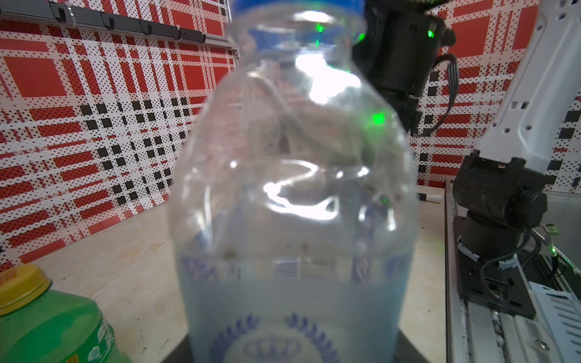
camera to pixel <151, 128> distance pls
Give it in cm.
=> 62.9
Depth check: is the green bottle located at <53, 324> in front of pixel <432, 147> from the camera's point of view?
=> yes
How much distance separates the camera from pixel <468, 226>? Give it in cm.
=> 31.8
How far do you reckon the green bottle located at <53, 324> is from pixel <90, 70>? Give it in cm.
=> 57.8
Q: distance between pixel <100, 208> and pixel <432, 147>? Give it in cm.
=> 94.3
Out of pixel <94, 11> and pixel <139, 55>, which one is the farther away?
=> pixel <139, 55>
